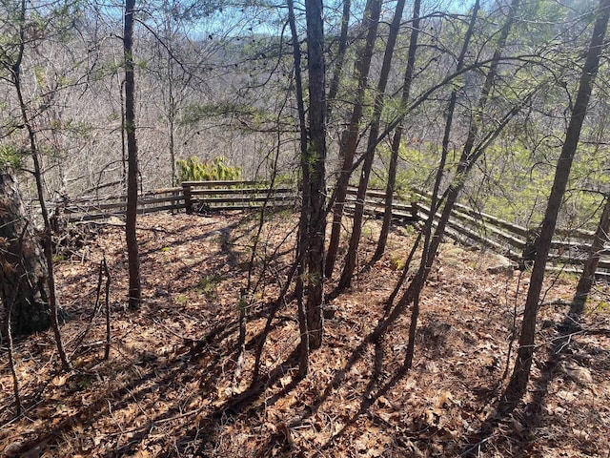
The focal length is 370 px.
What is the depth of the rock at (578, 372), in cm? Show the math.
Endpoints: (561, 366), (592, 380)
Real size ≈ 40.4 cm
Size in the image = √((592 − 561)² + (380 − 366)²) = 34 px
Distance = focal length × real size ÷ size in the image = 370 × 40.4 ÷ 34 = 439.6 cm
